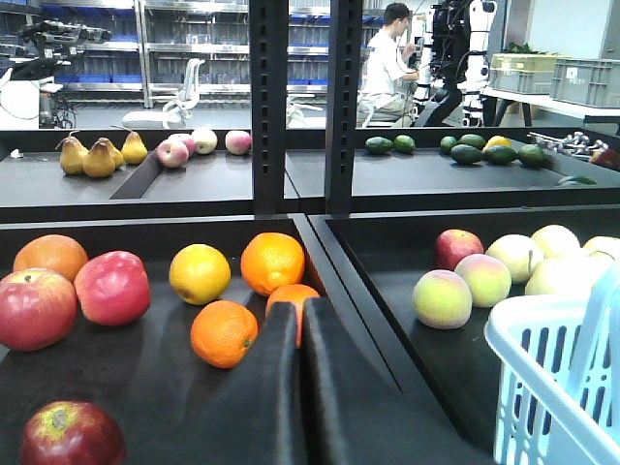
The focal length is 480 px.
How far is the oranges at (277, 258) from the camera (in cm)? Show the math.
Actual size: about 9.4 cm
Opposite edges: (242, 274), (302, 248)
Apparent size = sqrt((302 - 242)^2 + (274 - 248)^2) = 65 px
Depth = focal length * actual size / apparent size = 480 * 9.4 / 65 = 69.4 cm
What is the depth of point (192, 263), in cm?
63.9
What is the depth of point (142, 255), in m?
0.794
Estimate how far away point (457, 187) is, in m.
1.226
